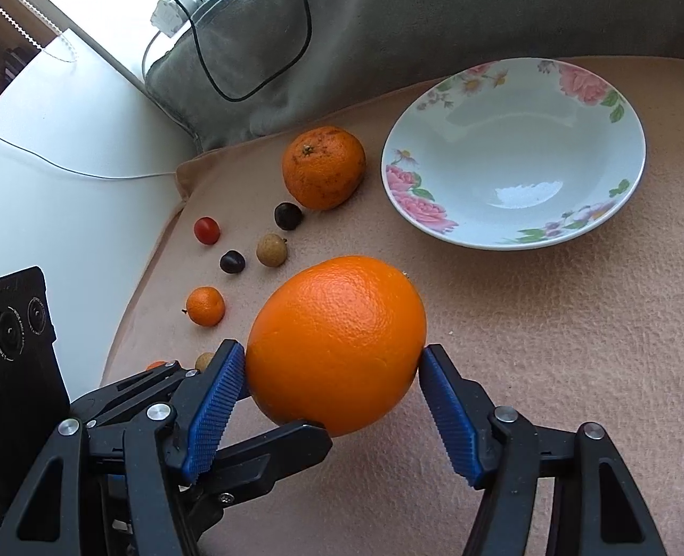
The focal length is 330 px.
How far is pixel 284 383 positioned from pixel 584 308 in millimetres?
140

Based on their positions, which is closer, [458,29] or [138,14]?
[458,29]

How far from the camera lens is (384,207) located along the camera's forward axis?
238 mm

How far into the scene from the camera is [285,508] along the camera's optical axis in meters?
0.157

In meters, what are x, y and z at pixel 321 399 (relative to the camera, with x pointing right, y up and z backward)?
(-0.006, -0.037, -0.096)

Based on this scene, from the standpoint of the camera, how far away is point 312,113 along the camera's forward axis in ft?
1.081

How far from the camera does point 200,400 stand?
0.079 metres

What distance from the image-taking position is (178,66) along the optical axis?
1.081 feet

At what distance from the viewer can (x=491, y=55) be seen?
0.210 metres

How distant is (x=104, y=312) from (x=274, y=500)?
0.396m

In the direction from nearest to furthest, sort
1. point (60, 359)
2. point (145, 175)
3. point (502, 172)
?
point (502, 172) < point (60, 359) < point (145, 175)

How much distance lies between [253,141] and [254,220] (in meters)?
0.152

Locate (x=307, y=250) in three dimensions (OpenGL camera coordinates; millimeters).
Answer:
(-28, 22, -264)

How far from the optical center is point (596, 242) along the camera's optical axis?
13.6 centimetres

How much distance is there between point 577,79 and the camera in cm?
15.4

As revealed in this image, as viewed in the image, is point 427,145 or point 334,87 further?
point 334,87

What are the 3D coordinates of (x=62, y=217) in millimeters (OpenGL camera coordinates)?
(-389, 80, -328)

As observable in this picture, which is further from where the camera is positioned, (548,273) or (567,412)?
(548,273)

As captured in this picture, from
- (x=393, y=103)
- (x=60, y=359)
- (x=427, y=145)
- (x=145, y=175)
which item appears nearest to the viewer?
(x=427, y=145)

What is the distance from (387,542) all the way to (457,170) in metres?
0.226

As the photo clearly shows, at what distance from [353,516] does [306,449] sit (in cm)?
8.4

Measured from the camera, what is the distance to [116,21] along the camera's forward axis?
12.32 inches

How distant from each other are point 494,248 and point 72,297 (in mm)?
499
